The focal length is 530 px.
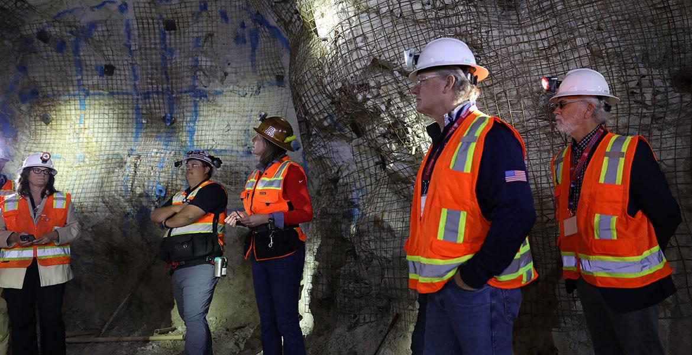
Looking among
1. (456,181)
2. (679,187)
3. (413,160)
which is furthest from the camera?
(413,160)

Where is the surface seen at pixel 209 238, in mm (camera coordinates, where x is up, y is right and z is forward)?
(-459, -1027, 3941)

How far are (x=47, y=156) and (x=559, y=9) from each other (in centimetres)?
442

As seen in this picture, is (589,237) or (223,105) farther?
(223,105)

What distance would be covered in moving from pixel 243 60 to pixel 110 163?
206cm

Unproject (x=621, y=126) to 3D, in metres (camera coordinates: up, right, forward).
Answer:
(0.37, 2.04, 3.89)

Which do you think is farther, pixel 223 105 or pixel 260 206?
pixel 223 105

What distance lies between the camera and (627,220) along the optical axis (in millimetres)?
2473

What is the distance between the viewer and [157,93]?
6570 mm

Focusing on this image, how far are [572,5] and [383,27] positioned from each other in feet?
4.95

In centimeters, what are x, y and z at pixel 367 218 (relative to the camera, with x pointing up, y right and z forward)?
(-37, 20, 475)

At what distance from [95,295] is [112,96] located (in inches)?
96.0

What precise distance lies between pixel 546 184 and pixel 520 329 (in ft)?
3.57

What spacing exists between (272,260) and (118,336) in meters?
2.95

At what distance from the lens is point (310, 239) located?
5660 millimetres

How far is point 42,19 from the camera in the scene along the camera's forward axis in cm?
648

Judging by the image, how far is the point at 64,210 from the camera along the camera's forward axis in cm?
448

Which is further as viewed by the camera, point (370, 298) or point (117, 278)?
point (117, 278)

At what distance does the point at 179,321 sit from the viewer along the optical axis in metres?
5.90

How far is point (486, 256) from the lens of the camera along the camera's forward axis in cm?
196

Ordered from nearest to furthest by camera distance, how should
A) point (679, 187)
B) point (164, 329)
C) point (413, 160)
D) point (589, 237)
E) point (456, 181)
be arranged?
point (456, 181), point (589, 237), point (679, 187), point (413, 160), point (164, 329)

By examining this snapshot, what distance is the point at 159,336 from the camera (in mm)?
5418

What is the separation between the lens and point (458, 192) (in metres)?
2.07
